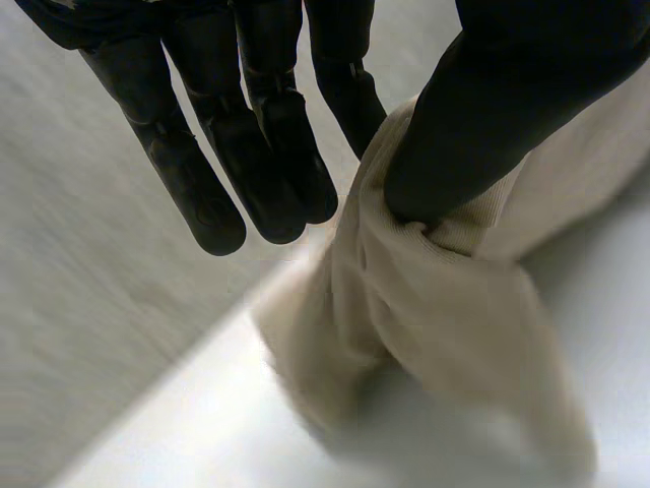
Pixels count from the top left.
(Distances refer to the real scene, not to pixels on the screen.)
(1) how far apart the spot at pixel [590, 244] and the spot at pixel [31, 29]
Solution: I get 68.4 cm.
(2) What's the z-distance of the spot at pixel [53, 52] from the camera?
Solution: Roughly 53.5 cm.
(3) closer one? the spot at pixel [289, 258] / the spot at pixel [106, 382]
Solution: The spot at pixel [106, 382].
(4) How far is the spot at pixel [590, 244] from me, looking through this camera?
Solution: The spot at pixel [590, 244] sits about 25.1 cm away.
(5) From this vantage point, how far off is the spot at pixel [613, 336]?
Solution: Estimated at 19.1 cm.
(6) Need depth of the spot at pixel [182, 243] from the camera.
Solution: Estimated at 60.7 cm.
(7) Now find how far the spot at pixel [289, 258] is from the spot at pixel [182, 243].
Solution: Approximately 17.1 cm.
